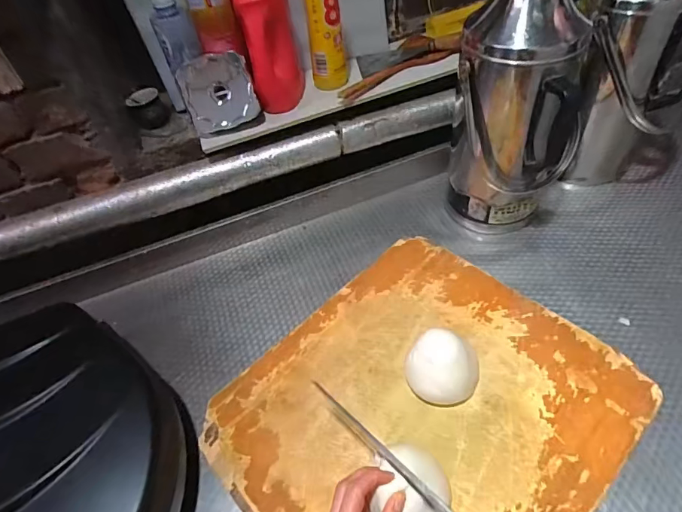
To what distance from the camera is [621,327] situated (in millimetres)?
578

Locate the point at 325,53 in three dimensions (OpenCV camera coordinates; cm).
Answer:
(-2.3, -30.8, 65.6)

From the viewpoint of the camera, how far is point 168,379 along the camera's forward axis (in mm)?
591

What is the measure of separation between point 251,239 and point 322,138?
0.701 feet

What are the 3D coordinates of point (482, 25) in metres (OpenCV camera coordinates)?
(0.174, -0.282, 0.529)

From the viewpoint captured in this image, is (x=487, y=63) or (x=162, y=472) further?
(x=487, y=63)

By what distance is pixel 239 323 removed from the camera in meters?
0.65

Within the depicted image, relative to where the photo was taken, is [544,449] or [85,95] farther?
[85,95]

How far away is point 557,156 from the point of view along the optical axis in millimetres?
624

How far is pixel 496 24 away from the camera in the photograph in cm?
52.2

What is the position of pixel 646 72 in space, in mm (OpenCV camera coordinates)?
(439, -264, 621)

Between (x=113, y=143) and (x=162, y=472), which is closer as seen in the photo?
(x=162, y=472)

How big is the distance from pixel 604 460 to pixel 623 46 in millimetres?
545

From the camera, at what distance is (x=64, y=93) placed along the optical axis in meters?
0.56

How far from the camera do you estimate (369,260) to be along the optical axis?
69.6cm

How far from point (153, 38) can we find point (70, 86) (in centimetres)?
13.7

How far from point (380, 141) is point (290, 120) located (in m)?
0.15

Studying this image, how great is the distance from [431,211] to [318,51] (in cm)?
32.1

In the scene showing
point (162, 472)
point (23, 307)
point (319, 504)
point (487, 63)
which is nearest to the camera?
point (162, 472)

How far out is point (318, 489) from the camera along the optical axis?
48.3 centimetres

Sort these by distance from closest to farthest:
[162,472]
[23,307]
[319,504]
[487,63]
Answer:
[162,472] < [319,504] < [487,63] < [23,307]

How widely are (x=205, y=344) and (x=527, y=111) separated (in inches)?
21.66

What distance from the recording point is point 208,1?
58.3cm
